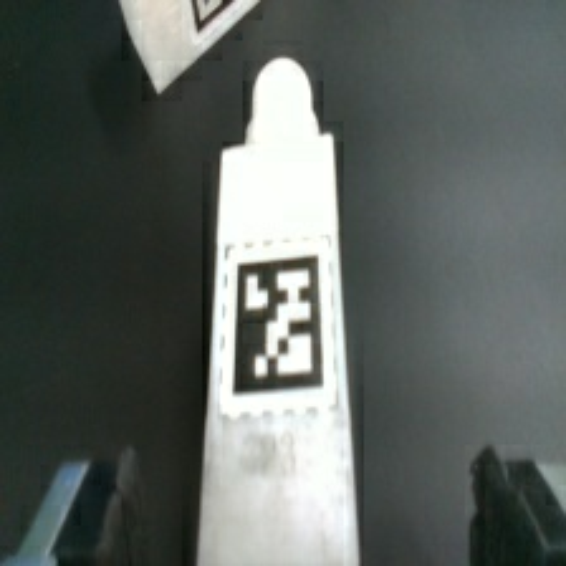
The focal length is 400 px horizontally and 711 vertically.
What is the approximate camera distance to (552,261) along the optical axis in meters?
0.122

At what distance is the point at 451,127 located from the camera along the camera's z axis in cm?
14.3

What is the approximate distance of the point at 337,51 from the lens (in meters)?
0.163

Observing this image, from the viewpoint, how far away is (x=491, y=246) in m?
0.126

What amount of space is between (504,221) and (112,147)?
0.470ft

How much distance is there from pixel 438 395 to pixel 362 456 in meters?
0.024

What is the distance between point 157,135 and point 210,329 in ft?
0.191

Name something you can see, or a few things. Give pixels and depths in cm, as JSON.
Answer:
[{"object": "white oblong leg", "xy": [279, 329], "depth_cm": 8.5}]

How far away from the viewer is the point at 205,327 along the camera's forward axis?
12.8 cm

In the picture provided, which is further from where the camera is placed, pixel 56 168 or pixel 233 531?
pixel 56 168

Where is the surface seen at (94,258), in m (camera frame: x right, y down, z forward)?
(-0.068, -0.004, 0.142)

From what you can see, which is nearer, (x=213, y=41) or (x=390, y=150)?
(x=390, y=150)

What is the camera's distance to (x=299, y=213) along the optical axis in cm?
9.5

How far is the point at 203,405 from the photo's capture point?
0.390 feet

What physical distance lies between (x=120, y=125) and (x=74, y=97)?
26mm

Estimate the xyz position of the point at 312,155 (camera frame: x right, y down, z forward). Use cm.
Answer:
(0.6, -1.8, 10.1)

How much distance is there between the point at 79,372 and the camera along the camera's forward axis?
12.7 cm

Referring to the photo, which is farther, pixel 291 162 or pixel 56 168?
pixel 56 168
